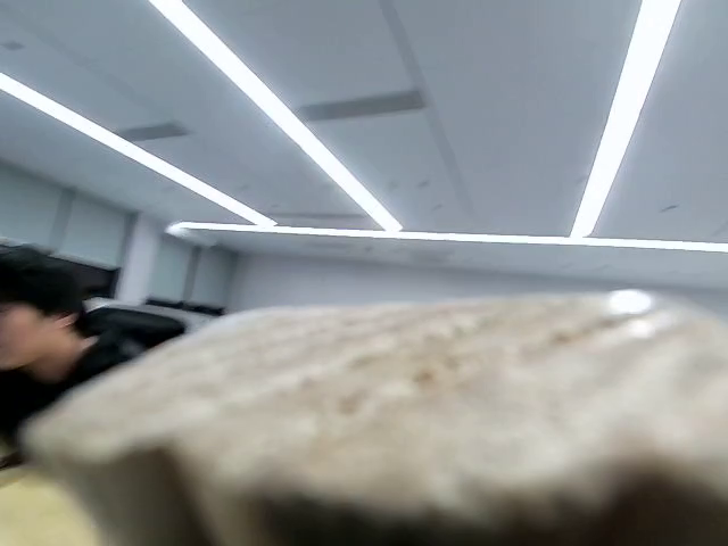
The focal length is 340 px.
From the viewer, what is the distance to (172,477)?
0.043 meters

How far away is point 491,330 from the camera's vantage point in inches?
2.56

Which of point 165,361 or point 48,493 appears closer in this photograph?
point 165,361

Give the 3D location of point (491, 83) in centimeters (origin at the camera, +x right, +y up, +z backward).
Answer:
(59.4, 108.0, -173.6)

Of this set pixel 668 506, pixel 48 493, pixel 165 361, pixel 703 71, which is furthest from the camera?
pixel 703 71

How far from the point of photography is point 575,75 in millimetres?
1616

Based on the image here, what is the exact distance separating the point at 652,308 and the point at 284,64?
2260 millimetres

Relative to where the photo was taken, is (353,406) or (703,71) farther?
(703,71)

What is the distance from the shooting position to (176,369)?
60 millimetres

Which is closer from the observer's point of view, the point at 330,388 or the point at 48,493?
the point at 330,388

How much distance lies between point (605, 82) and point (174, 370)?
2185mm

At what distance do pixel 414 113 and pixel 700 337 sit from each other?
2.252m

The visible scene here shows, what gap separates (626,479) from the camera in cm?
4.0

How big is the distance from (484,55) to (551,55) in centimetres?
29.1

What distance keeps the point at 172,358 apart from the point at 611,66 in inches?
83.23

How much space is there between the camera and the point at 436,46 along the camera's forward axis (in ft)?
5.225

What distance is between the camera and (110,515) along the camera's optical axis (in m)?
0.044

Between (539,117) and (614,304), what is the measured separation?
225.0cm

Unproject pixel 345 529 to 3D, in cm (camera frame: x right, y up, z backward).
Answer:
(-0.3, -2.7, -4.0)

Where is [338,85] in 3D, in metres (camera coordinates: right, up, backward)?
(-0.199, 1.195, -1.940)

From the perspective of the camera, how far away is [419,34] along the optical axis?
61.34 inches

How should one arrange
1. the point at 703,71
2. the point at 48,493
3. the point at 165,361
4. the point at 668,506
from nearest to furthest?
the point at 668,506 < the point at 165,361 < the point at 48,493 < the point at 703,71

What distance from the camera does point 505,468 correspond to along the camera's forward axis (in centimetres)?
4.1
